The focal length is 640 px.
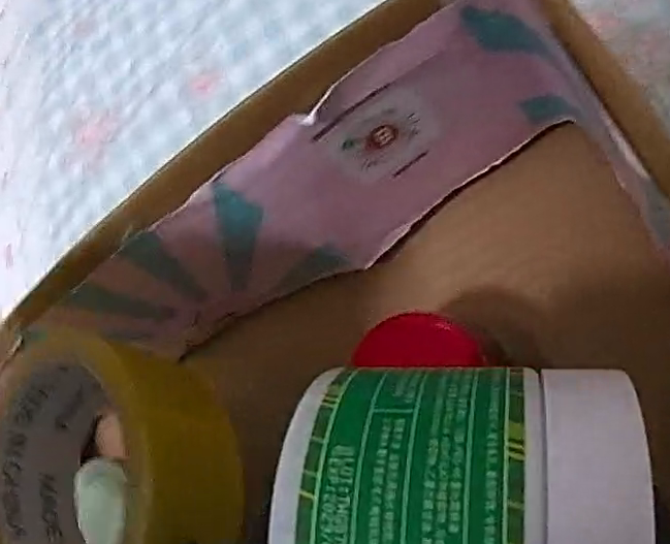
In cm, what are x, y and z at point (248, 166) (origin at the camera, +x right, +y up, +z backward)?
(-2.3, 2.8, -16.4)

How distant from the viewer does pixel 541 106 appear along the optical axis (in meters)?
0.183

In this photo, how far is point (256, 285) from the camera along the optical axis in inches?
8.87

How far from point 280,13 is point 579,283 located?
0.186 m

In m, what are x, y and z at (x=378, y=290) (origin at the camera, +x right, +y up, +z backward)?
(0.015, -0.007, -0.224)

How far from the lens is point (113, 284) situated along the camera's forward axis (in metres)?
0.198

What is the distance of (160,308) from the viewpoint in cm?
22.1

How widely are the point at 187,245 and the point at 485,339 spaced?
0.100 meters

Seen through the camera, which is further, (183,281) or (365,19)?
(183,281)

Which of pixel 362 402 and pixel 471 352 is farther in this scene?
pixel 471 352

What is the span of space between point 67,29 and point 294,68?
1.040 feet

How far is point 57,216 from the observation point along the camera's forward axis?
0.346 meters

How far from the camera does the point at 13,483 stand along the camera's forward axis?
0.525 feet

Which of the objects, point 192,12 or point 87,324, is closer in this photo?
point 87,324

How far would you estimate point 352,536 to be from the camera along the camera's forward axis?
0.251ft

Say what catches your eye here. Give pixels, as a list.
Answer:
- tape roll (109, 467)

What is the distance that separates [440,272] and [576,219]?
0.162 ft

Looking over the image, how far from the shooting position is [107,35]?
0.351 m
